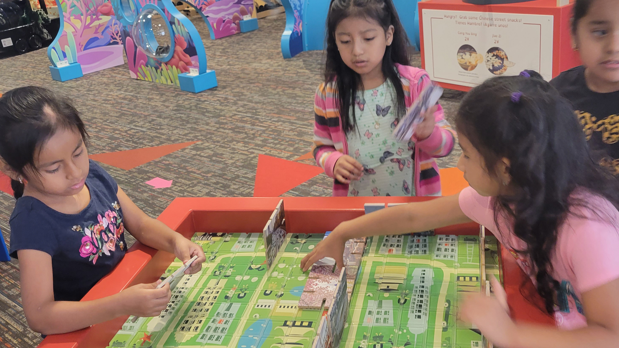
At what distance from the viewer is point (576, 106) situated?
1.14m

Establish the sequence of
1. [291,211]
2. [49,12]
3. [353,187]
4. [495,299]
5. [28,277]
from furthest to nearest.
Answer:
[49,12] > [353,187] > [291,211] > [28,277] > [495,299]

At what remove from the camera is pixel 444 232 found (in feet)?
3.72

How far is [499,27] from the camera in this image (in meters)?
2.72

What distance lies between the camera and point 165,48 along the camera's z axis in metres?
4.28

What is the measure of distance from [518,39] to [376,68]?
62.5 inches

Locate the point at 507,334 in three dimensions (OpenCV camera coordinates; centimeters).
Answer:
(27, 22, 75)

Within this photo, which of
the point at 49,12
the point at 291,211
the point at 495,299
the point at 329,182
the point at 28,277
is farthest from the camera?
the point at 49,12

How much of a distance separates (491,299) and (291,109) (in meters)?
2.72

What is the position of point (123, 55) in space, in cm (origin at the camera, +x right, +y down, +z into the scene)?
(-191, -122, 559)

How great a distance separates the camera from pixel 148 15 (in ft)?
13.5

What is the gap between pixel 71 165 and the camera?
1.01m

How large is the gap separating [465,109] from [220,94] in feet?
10.7

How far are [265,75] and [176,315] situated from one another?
334 centimetres

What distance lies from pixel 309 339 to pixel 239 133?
91.4 inches

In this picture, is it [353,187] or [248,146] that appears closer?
[353,187]

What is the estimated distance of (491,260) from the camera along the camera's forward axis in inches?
40.4

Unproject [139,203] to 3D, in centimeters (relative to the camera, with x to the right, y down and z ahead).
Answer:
(-75, 13, 241)

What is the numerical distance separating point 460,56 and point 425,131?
1.95m

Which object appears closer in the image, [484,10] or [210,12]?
[484,10]

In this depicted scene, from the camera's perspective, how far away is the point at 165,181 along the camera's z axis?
2.62m

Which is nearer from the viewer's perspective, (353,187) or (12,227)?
(12,227)

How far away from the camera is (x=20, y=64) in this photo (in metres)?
5.55
